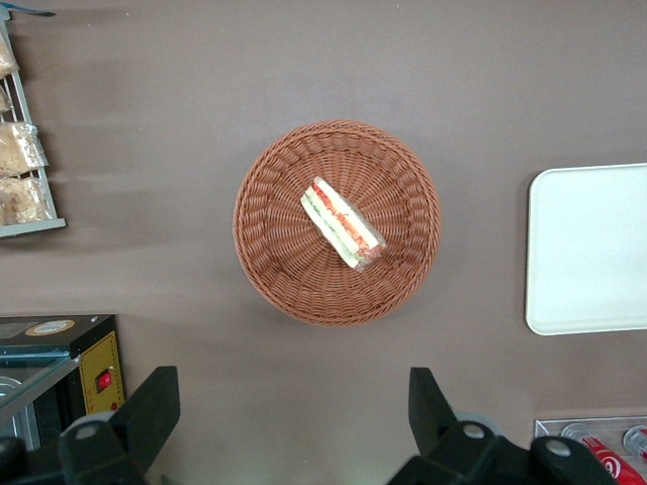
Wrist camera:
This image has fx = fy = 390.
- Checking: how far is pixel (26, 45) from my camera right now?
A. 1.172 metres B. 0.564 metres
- B
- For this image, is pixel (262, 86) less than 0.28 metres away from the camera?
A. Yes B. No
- B
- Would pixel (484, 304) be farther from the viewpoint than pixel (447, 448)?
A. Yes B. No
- A
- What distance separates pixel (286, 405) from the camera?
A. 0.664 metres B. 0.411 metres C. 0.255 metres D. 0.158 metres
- A
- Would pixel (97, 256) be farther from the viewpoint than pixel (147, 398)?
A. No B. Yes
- B
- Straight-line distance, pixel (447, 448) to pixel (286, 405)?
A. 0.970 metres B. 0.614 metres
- B
